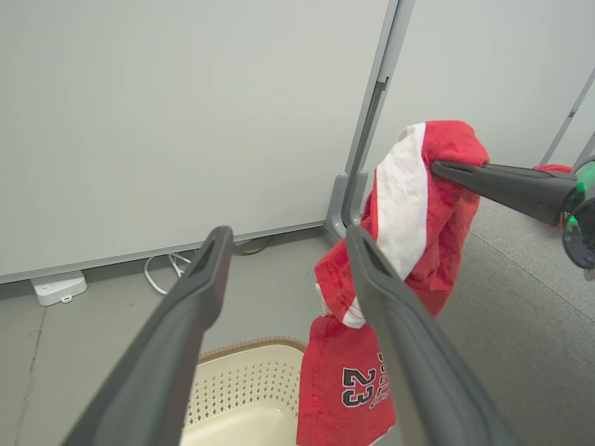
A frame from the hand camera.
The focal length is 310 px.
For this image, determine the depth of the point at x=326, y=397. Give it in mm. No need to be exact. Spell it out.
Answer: Two hundred sixty-nine millimetres.
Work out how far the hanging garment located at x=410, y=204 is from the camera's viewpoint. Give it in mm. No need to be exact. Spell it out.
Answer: One hundred ninety-eight millimetres.
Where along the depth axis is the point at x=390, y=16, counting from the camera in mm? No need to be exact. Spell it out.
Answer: Six hundred fifty-three millimetres.
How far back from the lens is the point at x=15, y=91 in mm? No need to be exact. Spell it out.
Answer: Four hundred thirty-seven millimetres.
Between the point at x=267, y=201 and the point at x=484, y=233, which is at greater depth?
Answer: The point at x=267, y=201.
